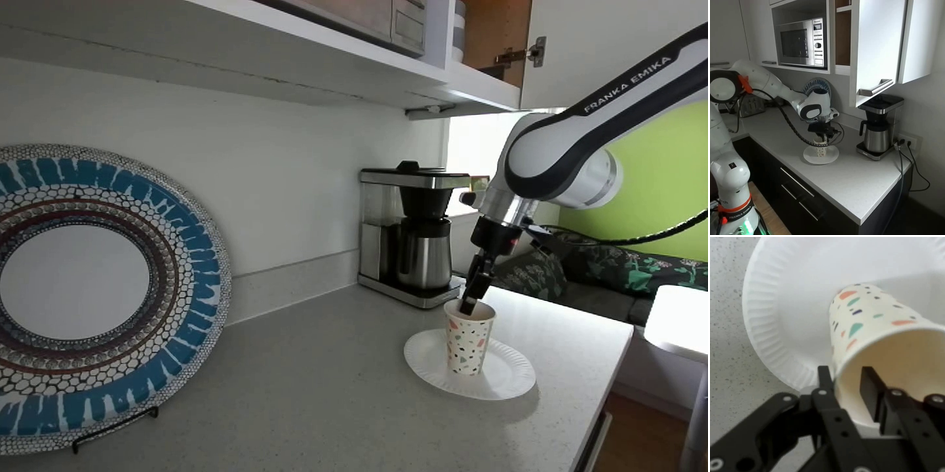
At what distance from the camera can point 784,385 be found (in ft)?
0.961

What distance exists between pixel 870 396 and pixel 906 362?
0.176 feet

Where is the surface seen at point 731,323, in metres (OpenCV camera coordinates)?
(-0.099, -0.032, 0.236)

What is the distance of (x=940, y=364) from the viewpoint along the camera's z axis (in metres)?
0.168

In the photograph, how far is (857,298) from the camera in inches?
7.47

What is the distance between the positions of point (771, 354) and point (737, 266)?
0.300 ft

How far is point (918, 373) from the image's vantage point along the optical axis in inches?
7.21

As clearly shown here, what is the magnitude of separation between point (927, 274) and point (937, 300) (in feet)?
0.096

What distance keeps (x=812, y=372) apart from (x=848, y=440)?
0.190 meters

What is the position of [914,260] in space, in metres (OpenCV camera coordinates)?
(0.076, -0.084, 0.224)

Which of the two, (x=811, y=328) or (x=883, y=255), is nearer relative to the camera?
(x=883, y=255)

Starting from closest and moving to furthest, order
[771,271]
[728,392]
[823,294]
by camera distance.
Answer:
1. [771,271]
2. [823,294]
3. [728,392]

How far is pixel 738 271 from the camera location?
20.9cm

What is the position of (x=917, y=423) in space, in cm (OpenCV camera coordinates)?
(3.5, 2.7, 9.8)

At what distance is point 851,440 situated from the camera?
0.085 meters

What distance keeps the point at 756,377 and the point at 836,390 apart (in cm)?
16.4

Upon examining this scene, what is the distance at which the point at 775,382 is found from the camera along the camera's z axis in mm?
289

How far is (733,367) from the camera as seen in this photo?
0.269 m

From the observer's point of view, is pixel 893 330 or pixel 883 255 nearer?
pixel 893 330

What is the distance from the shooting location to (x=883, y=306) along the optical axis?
162 mm

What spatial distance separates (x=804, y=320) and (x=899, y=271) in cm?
9.9

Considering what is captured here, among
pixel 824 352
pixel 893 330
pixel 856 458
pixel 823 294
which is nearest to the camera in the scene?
pixel 856 458

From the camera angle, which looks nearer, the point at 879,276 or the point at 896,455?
the point at 896,455
